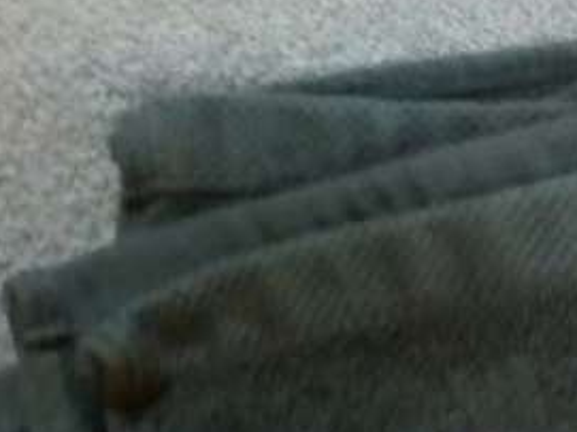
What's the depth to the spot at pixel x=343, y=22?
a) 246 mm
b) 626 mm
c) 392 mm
a
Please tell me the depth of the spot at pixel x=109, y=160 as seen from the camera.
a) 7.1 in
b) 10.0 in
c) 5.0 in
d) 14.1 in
b
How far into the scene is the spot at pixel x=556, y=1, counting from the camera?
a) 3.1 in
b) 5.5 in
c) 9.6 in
c
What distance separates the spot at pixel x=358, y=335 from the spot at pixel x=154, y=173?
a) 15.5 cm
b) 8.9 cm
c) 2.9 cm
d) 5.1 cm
d
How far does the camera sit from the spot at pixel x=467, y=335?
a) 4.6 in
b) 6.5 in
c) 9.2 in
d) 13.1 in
c
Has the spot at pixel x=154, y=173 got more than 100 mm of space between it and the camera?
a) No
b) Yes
b
